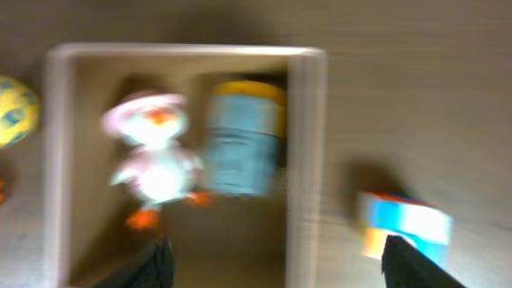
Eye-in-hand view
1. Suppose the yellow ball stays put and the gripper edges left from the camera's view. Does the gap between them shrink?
yes
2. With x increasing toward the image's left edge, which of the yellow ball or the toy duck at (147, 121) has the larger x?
the yellow ball
